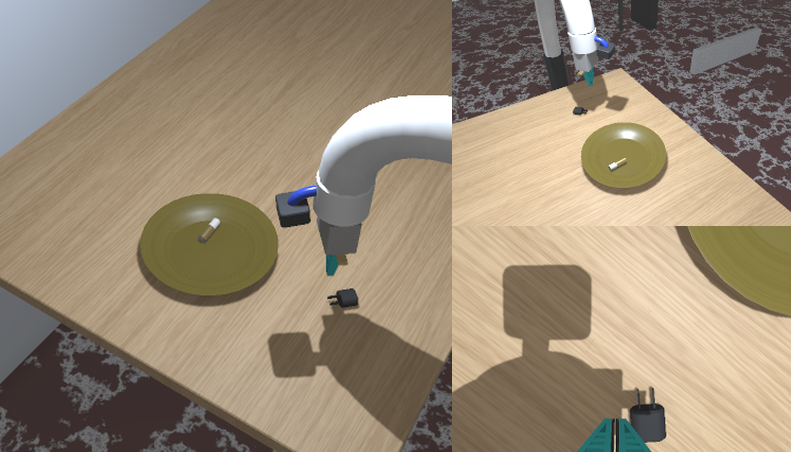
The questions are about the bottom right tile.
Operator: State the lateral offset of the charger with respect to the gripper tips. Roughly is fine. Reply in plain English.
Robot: Just about 3 cm right.
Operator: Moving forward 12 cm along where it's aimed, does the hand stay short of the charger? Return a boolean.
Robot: false
